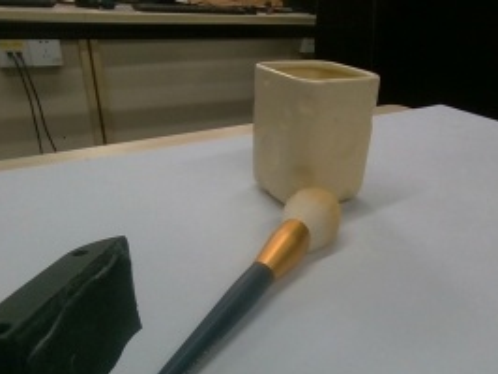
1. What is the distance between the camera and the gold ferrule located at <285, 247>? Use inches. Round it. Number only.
10
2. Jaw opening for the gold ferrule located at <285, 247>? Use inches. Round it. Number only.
1
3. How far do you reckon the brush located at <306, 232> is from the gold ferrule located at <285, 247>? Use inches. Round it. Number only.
1
